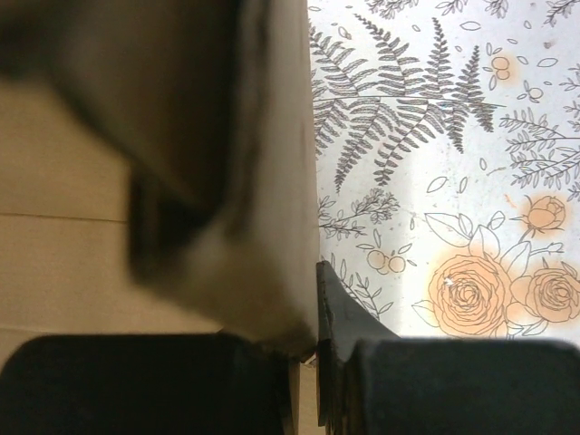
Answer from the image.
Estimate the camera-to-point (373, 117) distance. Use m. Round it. Approximately 0.21m
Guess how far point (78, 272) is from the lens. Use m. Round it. Approximately 0.20m
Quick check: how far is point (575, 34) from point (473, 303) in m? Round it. Approximately 0.16m
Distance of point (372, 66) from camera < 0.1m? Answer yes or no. No
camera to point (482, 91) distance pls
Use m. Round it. Approximately 0.20m
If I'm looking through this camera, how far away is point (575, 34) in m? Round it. Approximately 0.20m
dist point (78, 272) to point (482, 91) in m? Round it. Approximately 0.23m
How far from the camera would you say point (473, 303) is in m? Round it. Approximately 0.19m
